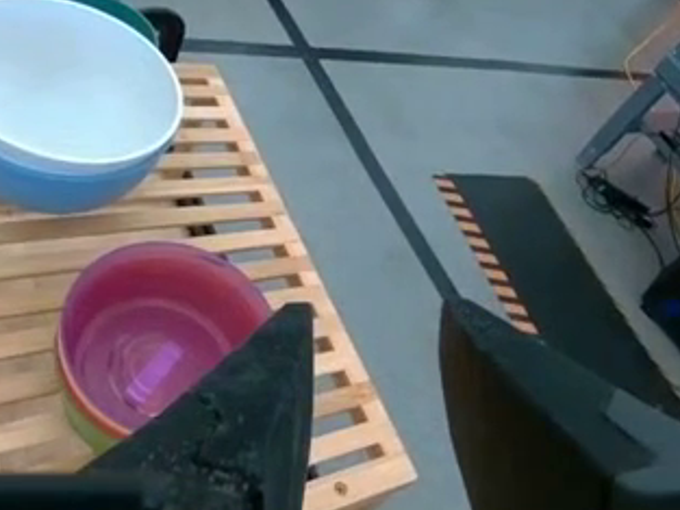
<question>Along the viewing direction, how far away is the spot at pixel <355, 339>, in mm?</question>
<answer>I'd estimate 1817 millimetres.</answer>
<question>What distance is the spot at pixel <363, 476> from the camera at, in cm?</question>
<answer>I'd say 44.2 centimetres.</answer>
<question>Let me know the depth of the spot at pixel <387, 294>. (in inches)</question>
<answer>Roughly 77.2 inches from the viewpoint.</answer>
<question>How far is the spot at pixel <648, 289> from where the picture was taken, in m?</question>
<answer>Roughly 2.431 metres.</answer>
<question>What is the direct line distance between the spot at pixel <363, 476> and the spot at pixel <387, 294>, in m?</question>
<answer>My estimate is 1.524 metres.</answer>
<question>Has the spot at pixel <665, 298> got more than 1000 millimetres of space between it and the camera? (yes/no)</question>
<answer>yes</answer>
